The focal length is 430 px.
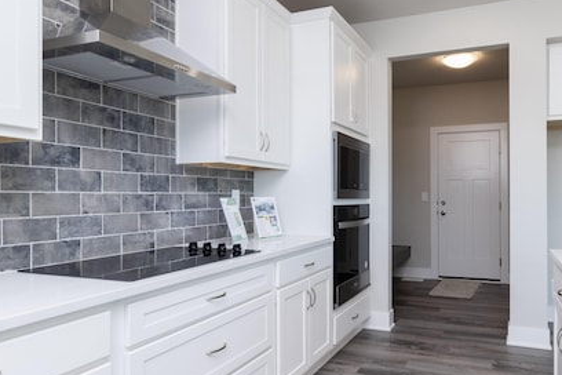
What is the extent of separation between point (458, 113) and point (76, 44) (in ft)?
16.4

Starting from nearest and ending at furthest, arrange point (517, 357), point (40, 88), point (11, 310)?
point (11, 310) → point (40, 88) → point (517, 357)

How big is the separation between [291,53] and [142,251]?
66.6 inches

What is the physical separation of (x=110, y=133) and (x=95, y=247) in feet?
1.70

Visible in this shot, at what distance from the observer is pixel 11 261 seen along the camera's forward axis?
1717 millimetres

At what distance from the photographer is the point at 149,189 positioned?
91.0 inches

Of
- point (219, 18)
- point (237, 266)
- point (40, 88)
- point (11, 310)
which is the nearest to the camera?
point (11, 310)

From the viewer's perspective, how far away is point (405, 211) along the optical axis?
5.86 m

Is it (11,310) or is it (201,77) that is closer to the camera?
(11,310)

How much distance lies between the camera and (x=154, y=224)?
91.5 inches

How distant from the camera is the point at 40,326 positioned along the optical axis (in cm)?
118

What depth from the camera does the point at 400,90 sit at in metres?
5.86

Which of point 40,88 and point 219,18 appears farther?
point 219,18

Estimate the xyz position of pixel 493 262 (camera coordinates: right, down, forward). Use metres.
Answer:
(2.77, 0.98, 5.26)

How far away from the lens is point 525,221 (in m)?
3.10

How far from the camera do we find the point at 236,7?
243cm

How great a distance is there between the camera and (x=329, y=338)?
2770 mm

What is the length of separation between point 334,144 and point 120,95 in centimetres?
136

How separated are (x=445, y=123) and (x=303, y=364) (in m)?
4.23

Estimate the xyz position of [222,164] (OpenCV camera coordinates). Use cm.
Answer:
(-33, -13, 264)

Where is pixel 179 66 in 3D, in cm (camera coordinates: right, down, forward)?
(-40, -49, 184)

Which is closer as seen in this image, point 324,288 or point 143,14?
point 143,14

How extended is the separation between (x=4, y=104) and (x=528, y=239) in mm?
3245
